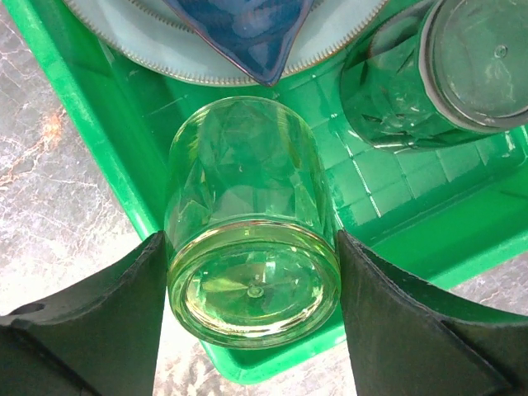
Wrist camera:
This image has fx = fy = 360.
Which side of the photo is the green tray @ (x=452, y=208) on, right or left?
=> right
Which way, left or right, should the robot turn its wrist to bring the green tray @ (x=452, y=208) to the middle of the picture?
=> right
